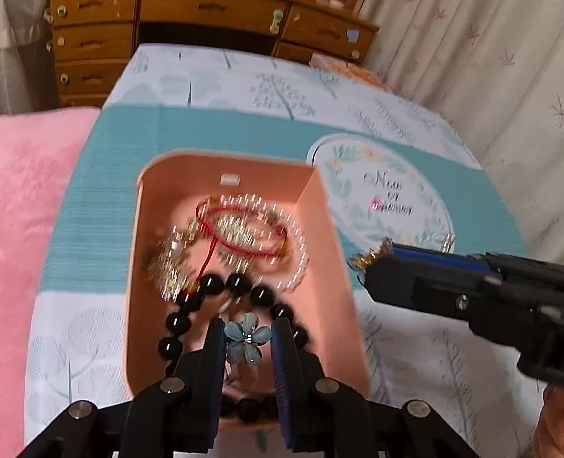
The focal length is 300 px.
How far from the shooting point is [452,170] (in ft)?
1.469

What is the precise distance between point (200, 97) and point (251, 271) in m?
0.243

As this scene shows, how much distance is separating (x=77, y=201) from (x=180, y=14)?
91.4 centimetres

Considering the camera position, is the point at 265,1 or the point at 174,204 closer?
the point at 174,204

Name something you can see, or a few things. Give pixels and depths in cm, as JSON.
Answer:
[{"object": "pink box", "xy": [320, 247], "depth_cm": 21.5}, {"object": "blue flower", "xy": [247, 340], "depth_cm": 12.8}]

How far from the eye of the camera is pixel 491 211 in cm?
42.5

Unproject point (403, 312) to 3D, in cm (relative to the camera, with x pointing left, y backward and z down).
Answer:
(-10.6, -23.8, 6.9)

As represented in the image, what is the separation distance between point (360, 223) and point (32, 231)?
39.0 centimetres

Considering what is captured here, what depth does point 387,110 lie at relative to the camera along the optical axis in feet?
1.617

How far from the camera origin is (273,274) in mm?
217

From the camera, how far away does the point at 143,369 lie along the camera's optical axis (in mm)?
133

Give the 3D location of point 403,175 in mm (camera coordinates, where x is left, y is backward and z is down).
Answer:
(-159, -370, -72)

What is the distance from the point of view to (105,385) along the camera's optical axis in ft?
0.447

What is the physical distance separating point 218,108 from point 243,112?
30 mm

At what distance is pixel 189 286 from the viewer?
0.157 m

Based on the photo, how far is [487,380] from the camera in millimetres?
225

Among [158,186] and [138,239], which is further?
[158,186]

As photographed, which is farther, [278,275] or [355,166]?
[355,166]
